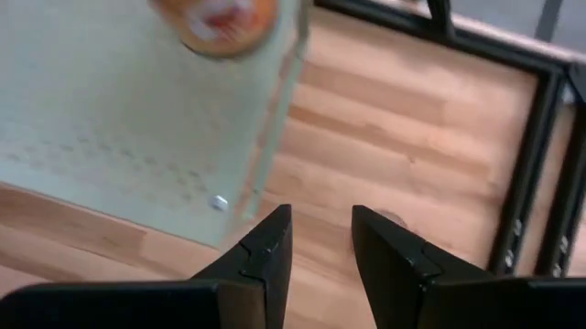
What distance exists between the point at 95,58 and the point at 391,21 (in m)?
0.30

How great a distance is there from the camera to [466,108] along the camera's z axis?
0.35 m

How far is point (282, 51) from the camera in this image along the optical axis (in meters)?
0.21

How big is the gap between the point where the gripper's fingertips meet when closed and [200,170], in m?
0.12

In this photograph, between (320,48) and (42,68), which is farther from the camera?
(320,48)

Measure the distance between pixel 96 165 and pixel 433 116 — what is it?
341mm

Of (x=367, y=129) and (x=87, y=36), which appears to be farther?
(x=367, y=129)

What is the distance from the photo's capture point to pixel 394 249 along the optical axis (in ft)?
0.23

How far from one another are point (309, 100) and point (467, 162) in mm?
203

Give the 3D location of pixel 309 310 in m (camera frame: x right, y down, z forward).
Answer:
(0.013, 0.169, 0.343)

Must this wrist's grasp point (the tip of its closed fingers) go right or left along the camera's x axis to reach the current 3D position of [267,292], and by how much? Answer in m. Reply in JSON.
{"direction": "left", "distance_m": 0.017}

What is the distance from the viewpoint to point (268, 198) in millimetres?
347

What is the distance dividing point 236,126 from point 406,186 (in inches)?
9.17

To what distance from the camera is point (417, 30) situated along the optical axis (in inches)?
13.71

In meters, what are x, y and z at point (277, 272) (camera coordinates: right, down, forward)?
(-0.005, 0.026, 0.071)

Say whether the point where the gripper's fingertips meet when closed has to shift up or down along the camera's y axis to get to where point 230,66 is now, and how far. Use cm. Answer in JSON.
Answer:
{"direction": "up", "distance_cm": 8.5}

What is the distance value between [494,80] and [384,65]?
0.14m

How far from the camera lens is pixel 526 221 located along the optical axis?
334mm

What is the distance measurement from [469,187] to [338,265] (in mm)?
181

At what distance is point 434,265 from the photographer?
62 millimetres

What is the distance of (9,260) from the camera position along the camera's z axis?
34.1 centimetres

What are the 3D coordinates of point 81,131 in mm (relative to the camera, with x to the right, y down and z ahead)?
(-147, -23, 198)

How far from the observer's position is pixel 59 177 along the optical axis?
197mm

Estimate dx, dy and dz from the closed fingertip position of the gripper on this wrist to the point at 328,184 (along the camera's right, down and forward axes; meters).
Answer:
(0.024, 0.004, 0.240)

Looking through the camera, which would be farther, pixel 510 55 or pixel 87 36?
pixel 510 55
